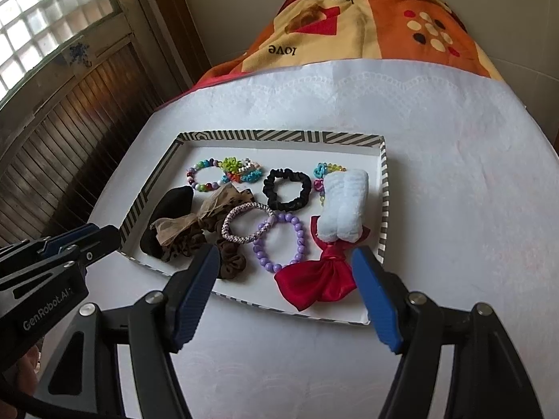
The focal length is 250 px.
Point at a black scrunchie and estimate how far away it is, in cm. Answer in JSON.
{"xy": [295, 204], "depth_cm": 28.8}
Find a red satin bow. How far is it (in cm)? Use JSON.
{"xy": [324, 278], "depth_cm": 21.3}
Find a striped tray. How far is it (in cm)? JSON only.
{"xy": [297, 150], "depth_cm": 35.5}
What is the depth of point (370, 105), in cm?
33.9
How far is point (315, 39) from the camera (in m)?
0.409
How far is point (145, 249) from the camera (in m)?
0.276
